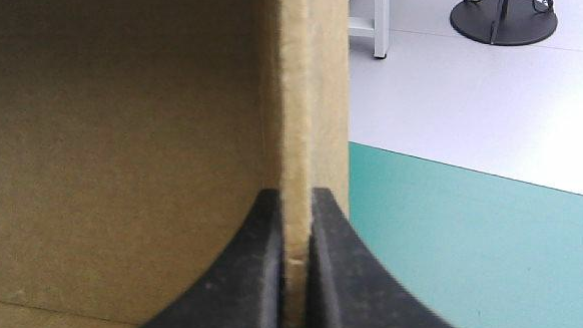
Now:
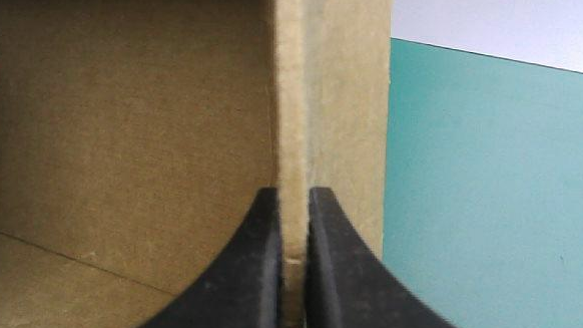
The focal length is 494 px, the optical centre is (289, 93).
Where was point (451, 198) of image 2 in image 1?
[396, 266]
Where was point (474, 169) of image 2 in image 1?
[413, 244]
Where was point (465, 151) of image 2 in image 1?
[406, 231]
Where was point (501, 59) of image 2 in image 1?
[432, 162]
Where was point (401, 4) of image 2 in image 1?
[353, 125]
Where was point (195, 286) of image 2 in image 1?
on the gripper
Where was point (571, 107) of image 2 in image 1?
[485, 200]
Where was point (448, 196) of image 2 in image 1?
[393, 265]
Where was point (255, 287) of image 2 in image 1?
on the gripper
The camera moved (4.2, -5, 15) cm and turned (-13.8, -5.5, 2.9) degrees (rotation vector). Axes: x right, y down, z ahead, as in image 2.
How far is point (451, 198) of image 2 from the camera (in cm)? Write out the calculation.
Same point in image 1: (396, 266)
Lens distortion: small
With the camera's turn undone = (396, 266) rotated by (13.8, 5.5, -2.9) degrees = (446, 137)
Parallax in y = 137 - 198 = -61 px
Pixels from centre = 137 - 93 = 44 px
Depth = (focal length * move down - pixels from centre * move ahead) / parallax = (494 * (-5) - 44 * 15) / (-61) = (-2470 - 660) / (-61) = -3130 / (-61) = 51.3 cm
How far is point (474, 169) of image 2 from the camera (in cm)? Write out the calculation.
Same point in image 1: (413, 244)
Lens distortion: small
With the camera's turn undone = (413, 244) rotated by (13.8, 5.5, -2.9) degrees = (463, 116)
Parallax in y = 116 - 169 = -53 px
Pixels from centre = 116 - 93 = 23 px
Depth = (focal length * move down - pixels from centre * move ahead) / parallax = (494 * (-5) - 23 * 15) / (-53) = (-2470 - 345) / (-53) = -2815 / (-53) = 53.1 cm
